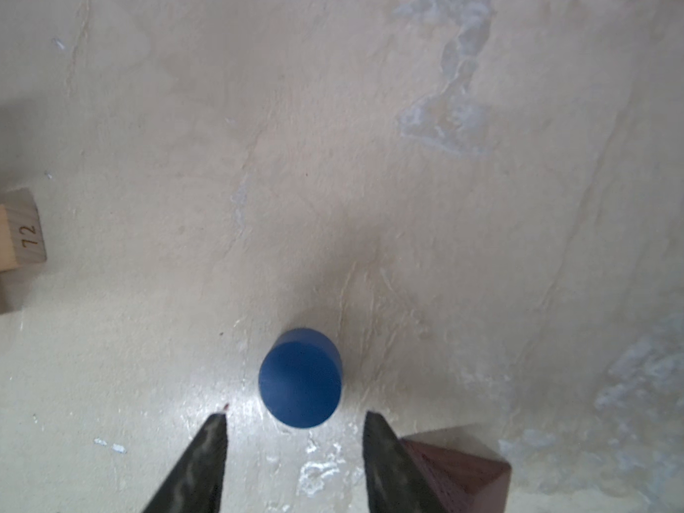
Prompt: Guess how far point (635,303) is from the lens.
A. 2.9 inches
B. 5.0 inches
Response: B.

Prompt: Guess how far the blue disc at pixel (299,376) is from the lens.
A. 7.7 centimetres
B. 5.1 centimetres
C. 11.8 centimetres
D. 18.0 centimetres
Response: C.

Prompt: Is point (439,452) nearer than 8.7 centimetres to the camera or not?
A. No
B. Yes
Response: A.

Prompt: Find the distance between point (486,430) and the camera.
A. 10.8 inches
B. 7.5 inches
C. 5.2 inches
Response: C.

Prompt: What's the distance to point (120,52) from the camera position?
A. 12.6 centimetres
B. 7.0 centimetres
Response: A.

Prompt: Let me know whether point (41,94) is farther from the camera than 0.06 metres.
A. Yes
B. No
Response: A.

